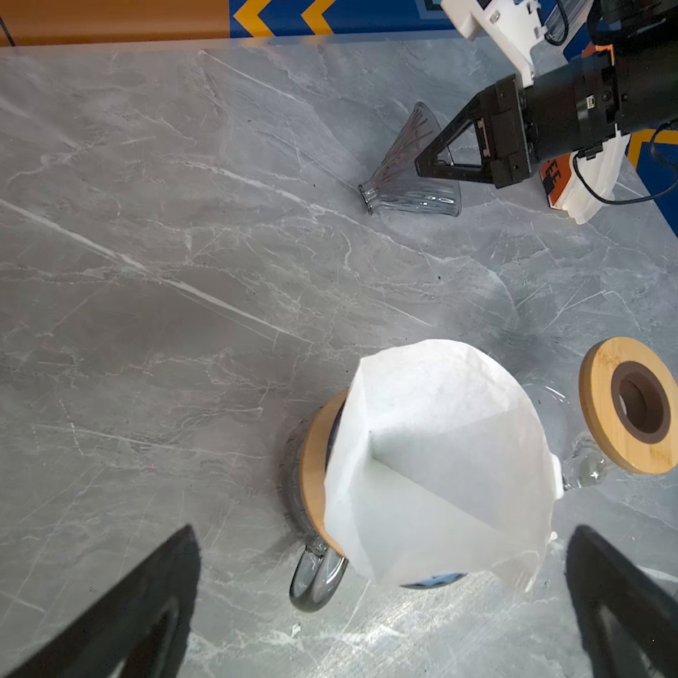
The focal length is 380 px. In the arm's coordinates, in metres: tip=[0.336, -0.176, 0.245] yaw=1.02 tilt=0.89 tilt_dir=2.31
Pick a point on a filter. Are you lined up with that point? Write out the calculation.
Filter: pixel (443, 464)
Where the gripper would land if lowered vertically: (333, 532)
Gap right in the picture ≈ 0.070 m
Gap up in the picture ≈ 0.026 m
Picture right, in the arm's axes = (cos(yaw), sin(yaw)) = (cos(1.02), sin(1.02)) = (0.523, 0.852)
Picture up, in the arm's axes = (-sin(yaw), cos(yaw)) = (-0.852, 0.523)
Move = gap right × picture right + gap up × picture up = 0.070 × (0.523, 0.852) + 0.026 × (-0.852, 0.523) = (0.014, 0.073) m
Target = tip + move = (0.336, -0.176) + (0.014, 0.073) = (0.350, -0.103) m
Length of the move = √(0.014² + 0.073²) = 0.074 m
Lined up (within 0.02 m)? 0.074 ≥ 0.02, so no
